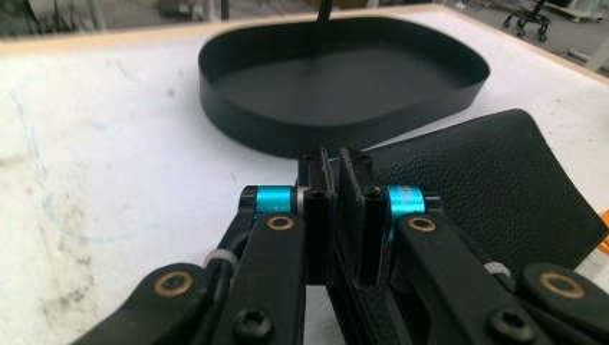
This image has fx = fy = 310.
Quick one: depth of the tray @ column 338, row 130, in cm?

About 19.8cm.

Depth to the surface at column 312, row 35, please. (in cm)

About 31.9cm.

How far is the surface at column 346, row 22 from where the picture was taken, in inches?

About 13.6in.

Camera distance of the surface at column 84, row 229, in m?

About 0.149m.

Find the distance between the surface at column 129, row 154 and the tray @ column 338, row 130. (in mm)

About 129mm.

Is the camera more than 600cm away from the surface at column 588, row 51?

No.

